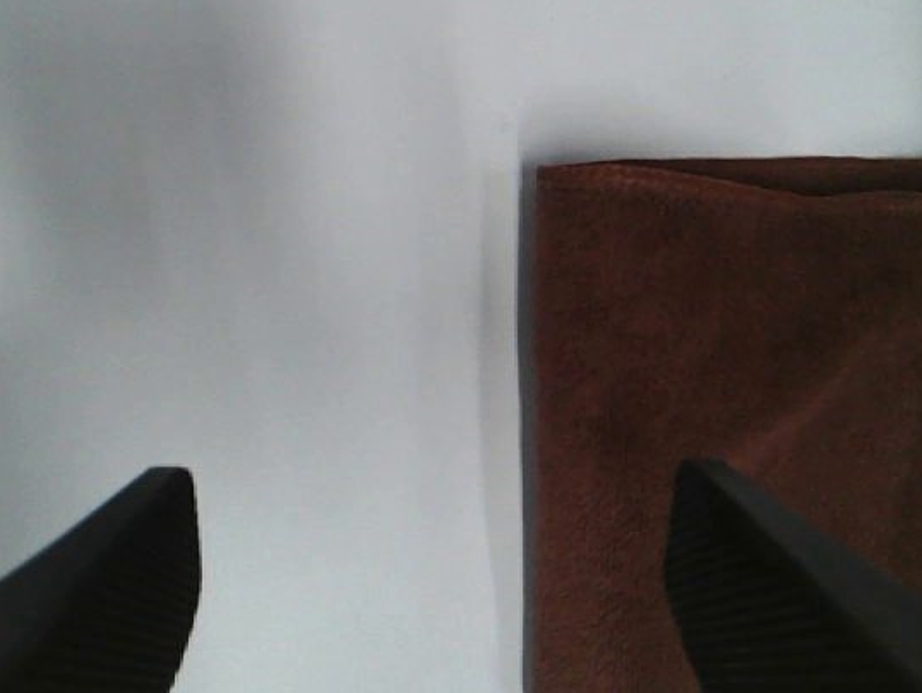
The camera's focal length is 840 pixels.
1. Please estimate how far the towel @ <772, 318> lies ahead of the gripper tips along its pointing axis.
Around 12.9 centimetres
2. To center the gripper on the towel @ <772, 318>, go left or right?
Right
